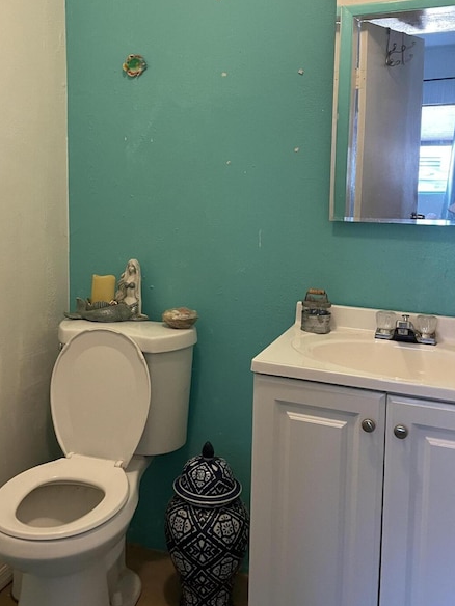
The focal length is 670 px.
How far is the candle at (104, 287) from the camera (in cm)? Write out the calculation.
Opposite edges: (101, 275), (101, 303)
True size ≈ 9.4 cm
Size in pixels = 303 - 275 = 28 px
Depth = focal length * true size / size in pixels = 670 * 9.4 / 28 = 224.9 cm
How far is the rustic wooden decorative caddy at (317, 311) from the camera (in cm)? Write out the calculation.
Opposite edges: (316, 288), (316, 334)
True size ≈ 13.2 cm
Size in pixels = 334 - 288 = 46 px
Depth = focal length * true size / size in pixels = 670 * 13.2 / 46 = 192.3 cm
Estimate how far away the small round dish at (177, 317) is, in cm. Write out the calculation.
Opposite edges: (162, 319), (197, 318)
True size ≈ 11.1 cm
Size in pixels = sqrt((197 - 162)^2 + (319 - 318)^2) = 35 px
Depth = focal length * true size / size in pixels = 670 * 11.1 / 35 = 212.5 cm
